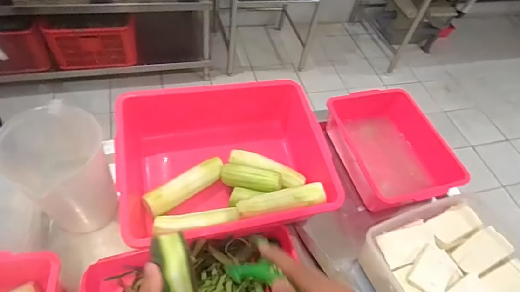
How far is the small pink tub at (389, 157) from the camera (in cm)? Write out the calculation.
Endpoints: (365, 90), (421, 201)
True size ~ 30.2 cm
Apparent size = sqrt((421 - 365)**2 + (201 - 90)**2) = 124 px
Focal length ~ 330 px
Distance = focal length * true size / apparent size = 330 * 30.2 / 124 = 80.4 cm
